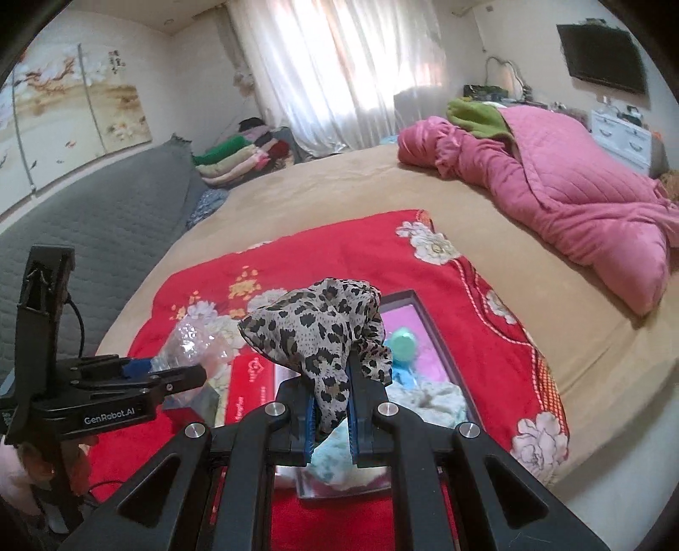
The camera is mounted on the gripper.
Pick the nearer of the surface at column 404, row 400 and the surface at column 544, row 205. the surface at column 404, row 400
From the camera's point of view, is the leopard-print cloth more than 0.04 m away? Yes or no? yes
